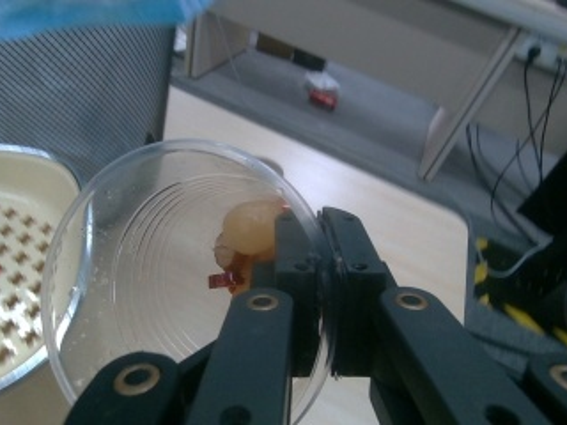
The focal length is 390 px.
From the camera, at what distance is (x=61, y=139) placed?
264 millimetres

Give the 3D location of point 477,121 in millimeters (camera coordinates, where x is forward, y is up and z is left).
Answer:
(1443, 341, -723)

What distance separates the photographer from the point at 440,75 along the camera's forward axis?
54.91 inches

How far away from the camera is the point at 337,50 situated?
4.887ft

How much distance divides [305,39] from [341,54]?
15.3cm

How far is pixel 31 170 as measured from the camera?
0.203 m

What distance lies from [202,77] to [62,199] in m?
1.799

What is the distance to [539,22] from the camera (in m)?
1.185

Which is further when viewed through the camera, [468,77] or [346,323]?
[468,77]

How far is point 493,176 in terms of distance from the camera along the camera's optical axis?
72.14 inches

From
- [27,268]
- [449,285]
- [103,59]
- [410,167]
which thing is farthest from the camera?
[410,167]

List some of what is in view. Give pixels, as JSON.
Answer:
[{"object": "clear plastic cup", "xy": [169, 266]}]

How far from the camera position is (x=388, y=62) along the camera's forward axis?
1.440 m

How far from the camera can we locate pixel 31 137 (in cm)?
25.0

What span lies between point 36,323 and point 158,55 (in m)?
0.198

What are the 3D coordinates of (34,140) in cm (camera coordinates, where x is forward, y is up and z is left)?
(25.3, 4.8, 16.6)

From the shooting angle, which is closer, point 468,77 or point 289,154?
point 289,154

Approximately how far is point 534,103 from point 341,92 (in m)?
0.980
